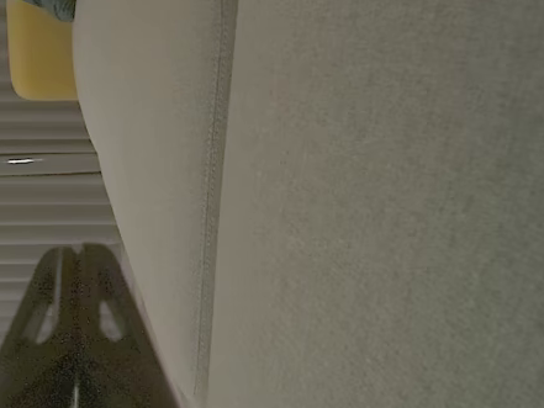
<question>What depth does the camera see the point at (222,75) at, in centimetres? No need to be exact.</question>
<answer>61</answer>
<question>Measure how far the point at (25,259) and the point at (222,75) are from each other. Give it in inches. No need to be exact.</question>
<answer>141</answer>
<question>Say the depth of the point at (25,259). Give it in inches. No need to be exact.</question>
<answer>150</answer>
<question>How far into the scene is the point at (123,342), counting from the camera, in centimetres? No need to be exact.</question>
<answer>8</answer>
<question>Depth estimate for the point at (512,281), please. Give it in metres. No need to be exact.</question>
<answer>0.18</answer>
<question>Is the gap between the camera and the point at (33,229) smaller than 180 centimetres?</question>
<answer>no</answer>
